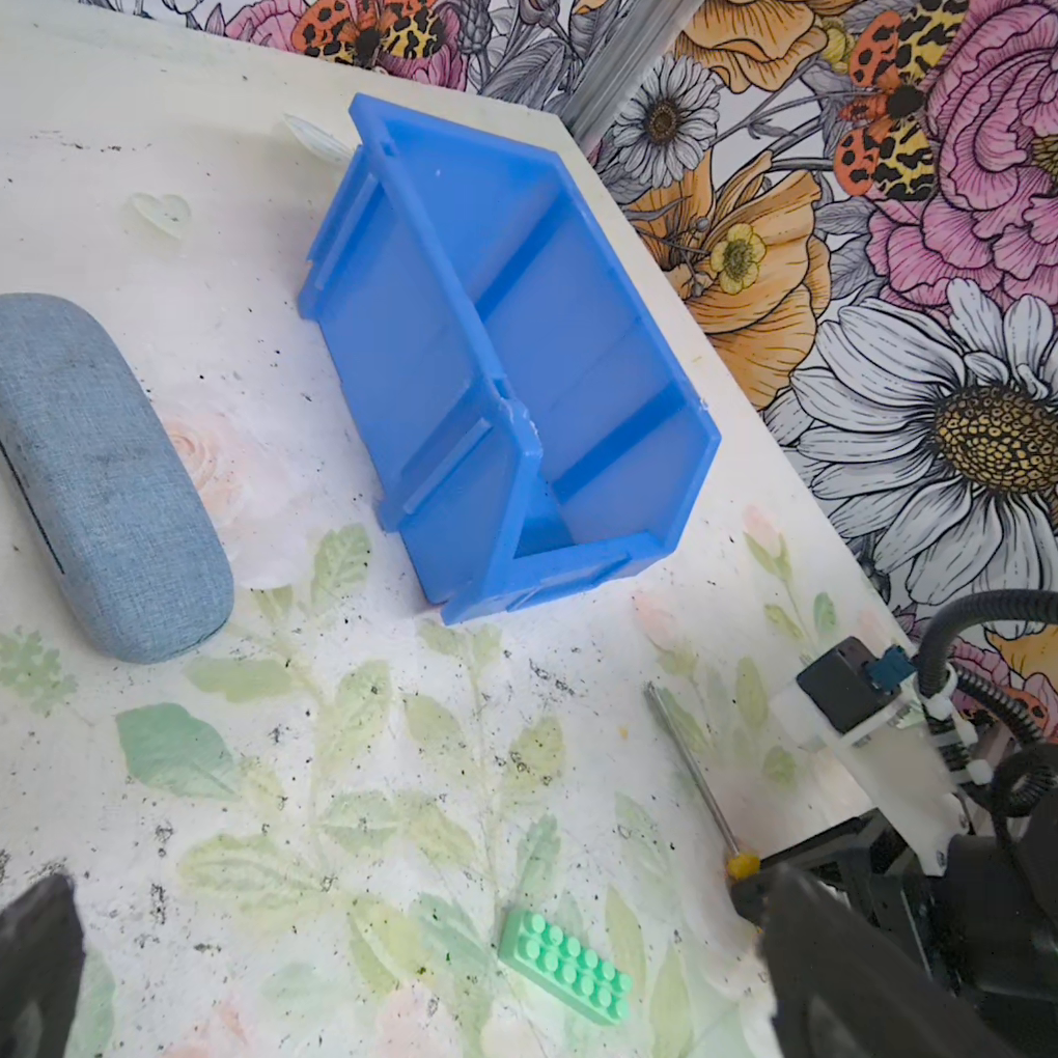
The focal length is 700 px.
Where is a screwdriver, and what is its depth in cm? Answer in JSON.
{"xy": [739, 852], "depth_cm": 39.3}
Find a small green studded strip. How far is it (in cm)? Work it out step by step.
Pixel: (580, 977)
Endpoints: (504, 928), (629, 1007)
Size in pixels = √((629 − 504)² + (1007 − 928)²) = 148 px
Physical size ≈ 6.3 cm
Depth = focal length × physical size ÷ size in pixels = 700 × 6.3 ÷ 148 = 29.8 cm
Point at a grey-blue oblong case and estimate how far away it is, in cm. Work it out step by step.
Pixel: (68, 416)
Endpoints: (4, 294), (183, 651)
Size in pixels = √((183 − 4)² + (651 − 294)²) = 399 px
Physical size ≈ 16.1 cm
Depth = focal length × physical size ÷ size in pixels = 700 × 16.1 ÷ 399 = 28.2 cm
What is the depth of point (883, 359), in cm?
66.3
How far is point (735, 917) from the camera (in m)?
0.373
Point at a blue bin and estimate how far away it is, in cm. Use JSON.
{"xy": [580, 437], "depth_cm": 44.2}
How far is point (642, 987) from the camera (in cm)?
32.4
